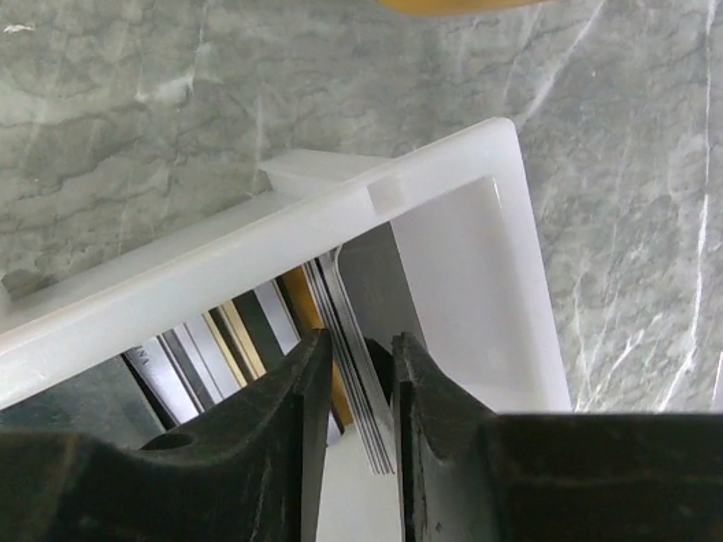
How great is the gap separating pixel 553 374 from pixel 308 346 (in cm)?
7.1

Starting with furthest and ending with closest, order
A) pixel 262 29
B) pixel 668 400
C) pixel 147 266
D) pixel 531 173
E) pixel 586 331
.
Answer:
pixel 668 400, pixel 586 331, pixel 531 173, pixel 262 29, pixel 147 266

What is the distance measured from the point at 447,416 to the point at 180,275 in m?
0.050

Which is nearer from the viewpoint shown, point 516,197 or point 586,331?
point 516,197

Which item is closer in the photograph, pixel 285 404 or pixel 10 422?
pixel 285 404

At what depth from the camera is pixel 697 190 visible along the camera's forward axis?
26.9cm

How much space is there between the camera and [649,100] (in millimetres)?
240

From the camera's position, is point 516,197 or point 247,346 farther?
point 247,346

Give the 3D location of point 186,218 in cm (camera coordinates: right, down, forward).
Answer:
(-5.4, -1.6, 17.0)

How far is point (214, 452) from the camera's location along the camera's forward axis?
71 millimetres

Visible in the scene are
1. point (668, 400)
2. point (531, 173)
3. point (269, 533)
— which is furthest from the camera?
point (668, 400)

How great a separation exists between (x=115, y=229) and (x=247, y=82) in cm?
5.9

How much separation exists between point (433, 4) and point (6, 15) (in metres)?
0.124

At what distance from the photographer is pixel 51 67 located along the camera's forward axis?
14.6 cm

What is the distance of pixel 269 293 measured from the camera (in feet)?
0.529

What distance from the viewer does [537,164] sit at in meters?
0.221

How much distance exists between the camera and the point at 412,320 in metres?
0.185

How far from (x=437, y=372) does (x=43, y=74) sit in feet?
0.425

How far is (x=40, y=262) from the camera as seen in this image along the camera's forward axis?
6.14 inches

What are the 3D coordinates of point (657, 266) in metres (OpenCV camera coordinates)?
(0.152, -0.002, 0.269)

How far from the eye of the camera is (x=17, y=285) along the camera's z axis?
155mm

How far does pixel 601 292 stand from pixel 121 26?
22.5cm

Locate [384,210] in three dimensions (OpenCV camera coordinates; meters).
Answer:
(0.004, -0.012, 0.105)
